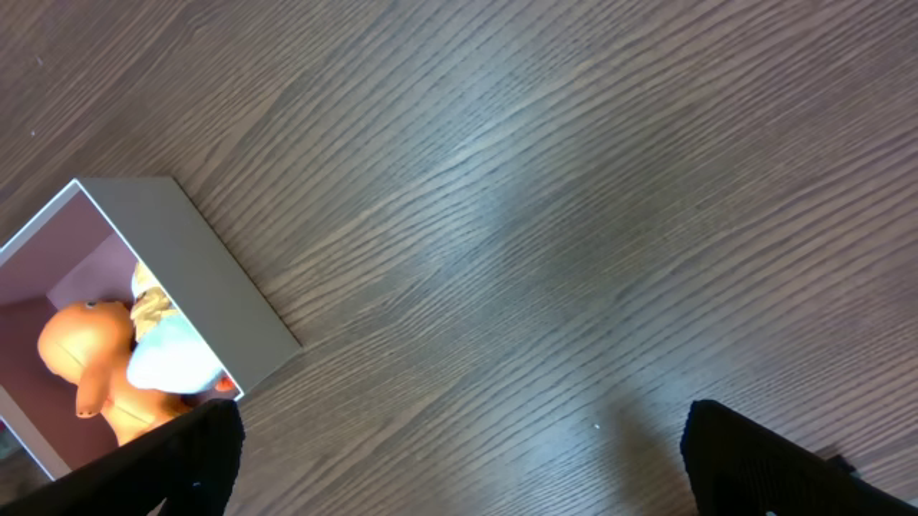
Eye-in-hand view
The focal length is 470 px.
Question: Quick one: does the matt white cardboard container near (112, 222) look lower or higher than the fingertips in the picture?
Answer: higher

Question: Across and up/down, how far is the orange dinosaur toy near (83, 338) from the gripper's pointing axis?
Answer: 31.3 cm to the left, 15.3 cm down

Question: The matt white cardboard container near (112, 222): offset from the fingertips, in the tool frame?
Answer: 24.0 cm to the left, 4.1 cm down, 22.8 cm forward

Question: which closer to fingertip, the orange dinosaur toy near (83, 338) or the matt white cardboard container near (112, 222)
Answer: the matt white cardboard container

